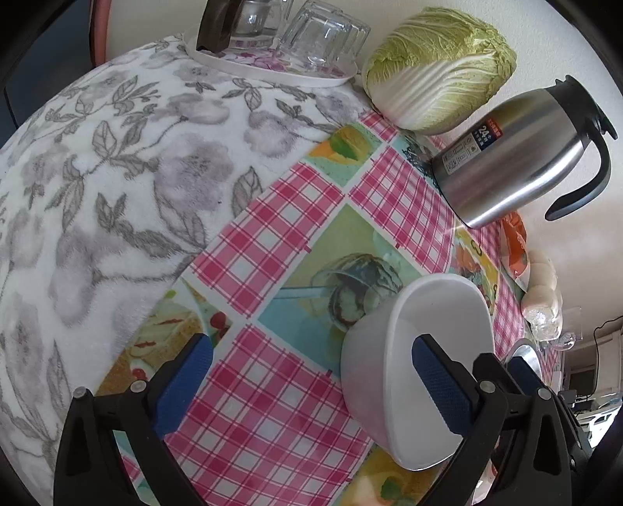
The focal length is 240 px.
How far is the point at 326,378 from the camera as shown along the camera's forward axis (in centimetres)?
14.0

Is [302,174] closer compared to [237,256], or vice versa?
[237,256]

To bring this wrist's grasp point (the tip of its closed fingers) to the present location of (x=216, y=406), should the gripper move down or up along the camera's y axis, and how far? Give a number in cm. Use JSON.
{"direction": "down", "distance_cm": 4.3}

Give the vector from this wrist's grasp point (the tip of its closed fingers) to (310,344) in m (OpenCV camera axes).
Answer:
(0.000, 0.013, 0.013)

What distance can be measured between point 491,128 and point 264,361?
1.051ft

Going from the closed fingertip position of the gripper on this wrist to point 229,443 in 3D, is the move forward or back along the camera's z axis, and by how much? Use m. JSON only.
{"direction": "back", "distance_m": 0.026}

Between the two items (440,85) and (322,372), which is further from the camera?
(440,85)

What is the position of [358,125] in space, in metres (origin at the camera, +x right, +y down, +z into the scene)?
(0.056, -0.163, 0.237)

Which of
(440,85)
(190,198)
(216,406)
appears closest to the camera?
(216,406)

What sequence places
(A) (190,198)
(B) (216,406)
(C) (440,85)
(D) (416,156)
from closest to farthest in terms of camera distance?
(B) (216,406) → (A) (190,198) → (C) (440,85) → (D) (416,156)

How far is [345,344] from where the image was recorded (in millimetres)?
146

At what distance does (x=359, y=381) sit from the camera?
0.110 m

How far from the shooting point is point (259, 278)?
143 millimetres

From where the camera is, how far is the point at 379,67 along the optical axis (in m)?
0.198

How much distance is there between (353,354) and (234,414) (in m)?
0.077

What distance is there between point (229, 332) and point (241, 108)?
194 millimetres

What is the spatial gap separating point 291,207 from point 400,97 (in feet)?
0.646

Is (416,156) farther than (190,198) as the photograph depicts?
Yes

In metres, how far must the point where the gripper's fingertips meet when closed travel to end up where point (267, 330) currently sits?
0.026

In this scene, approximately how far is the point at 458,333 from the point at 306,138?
20.7 centimetres

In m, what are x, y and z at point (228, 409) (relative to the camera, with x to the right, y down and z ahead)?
(-0.046, 0.080, 0.112)

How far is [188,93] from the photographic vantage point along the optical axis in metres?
0.164

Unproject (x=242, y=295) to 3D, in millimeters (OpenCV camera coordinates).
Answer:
(-40, 16, 136)

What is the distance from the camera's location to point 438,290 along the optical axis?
0.128 meters

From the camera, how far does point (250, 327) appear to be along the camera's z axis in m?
0.132

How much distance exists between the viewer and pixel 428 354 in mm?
92

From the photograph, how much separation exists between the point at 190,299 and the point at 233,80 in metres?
0.231
